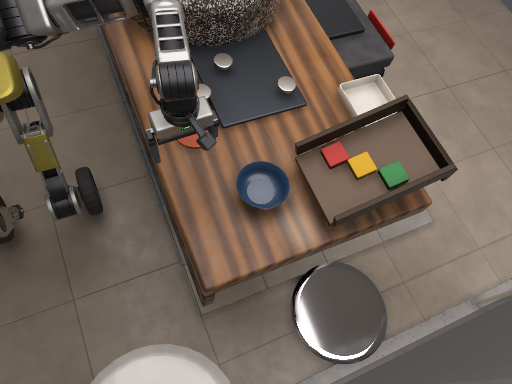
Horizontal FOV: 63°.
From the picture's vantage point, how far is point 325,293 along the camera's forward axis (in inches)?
71.44

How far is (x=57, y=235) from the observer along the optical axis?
5.894 feet

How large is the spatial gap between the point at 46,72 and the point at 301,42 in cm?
153.8

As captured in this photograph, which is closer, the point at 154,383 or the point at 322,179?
the point at 322,179

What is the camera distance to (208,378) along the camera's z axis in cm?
115.8

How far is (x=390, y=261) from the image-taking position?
76.86 inches

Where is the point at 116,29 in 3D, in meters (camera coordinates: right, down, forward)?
(-0.377, -0.440, 1.141)

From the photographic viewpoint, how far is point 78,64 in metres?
2.206

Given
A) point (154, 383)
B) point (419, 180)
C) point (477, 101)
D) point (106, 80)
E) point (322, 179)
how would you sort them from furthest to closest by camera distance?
point (477, 101), point (106, 80), point (154, 383), point (322, 179), point (419, 180)

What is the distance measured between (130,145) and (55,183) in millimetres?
723

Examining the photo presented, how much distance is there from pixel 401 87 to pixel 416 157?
165.3 centimetres

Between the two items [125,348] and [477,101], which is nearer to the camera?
[125,348]

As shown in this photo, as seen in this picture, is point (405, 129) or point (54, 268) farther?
point (54, 268)

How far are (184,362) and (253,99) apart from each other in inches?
29.13

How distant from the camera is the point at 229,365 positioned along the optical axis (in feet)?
5.454

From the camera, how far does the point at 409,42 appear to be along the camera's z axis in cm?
262.2

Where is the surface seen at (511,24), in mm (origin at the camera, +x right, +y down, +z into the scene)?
(1718, -1126, 2836)

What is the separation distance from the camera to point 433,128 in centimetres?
234.1

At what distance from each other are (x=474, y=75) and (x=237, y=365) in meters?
2.177

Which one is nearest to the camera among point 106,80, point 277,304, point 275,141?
point 275,141

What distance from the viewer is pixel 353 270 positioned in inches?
73.95

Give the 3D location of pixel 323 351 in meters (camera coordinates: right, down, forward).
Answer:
(0.273, 0.646, 1.707)

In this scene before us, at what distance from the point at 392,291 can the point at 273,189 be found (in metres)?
1.163
